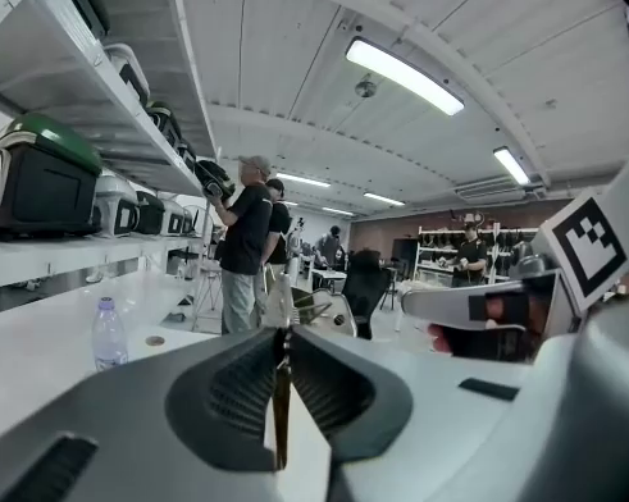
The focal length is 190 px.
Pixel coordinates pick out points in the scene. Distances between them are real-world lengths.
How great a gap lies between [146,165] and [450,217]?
5.38 metres

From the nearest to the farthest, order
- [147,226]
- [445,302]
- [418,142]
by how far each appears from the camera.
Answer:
1. [445,302]
2. [147,226]
3. [418,142]

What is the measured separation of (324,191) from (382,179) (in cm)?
133.6

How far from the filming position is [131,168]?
30.24 inches

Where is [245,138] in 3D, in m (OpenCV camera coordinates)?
(-1.132, -1.923, 2.836)

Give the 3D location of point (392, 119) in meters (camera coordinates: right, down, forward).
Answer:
(1.042, -1.618, 2.109)

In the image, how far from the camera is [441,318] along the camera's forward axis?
0.488 feet

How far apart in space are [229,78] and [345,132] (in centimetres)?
172.0

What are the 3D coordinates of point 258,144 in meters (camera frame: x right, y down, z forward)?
(-0.950, -1.899, 3.013)

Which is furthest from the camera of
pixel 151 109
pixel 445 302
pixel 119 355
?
pixel 151 109

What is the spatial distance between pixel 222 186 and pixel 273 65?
136.2cm

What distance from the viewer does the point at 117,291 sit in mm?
849

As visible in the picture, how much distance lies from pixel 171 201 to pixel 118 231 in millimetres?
634

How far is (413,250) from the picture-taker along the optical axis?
5.04 metres

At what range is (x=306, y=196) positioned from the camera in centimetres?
446.2

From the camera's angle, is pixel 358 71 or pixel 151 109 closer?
pixel 151 109

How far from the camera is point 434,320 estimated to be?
0.503 ft

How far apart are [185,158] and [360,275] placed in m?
1.58

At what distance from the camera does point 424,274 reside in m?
4.41

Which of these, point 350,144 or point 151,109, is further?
point 350,144

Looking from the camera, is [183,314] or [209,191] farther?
[183,314]

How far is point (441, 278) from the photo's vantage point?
3.92 meters

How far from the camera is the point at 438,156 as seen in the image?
281.4 centimetres
